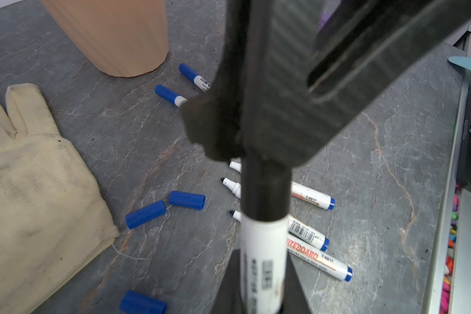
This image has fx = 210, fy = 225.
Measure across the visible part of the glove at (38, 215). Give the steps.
Actual size ≈ 22.7 cm
Opposite edges: (38, 89), (38, 305)
Apparent size = 305 − 89 = 216 px
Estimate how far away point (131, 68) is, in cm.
27.7
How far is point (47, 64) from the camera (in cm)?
29.2
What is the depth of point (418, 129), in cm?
30.2
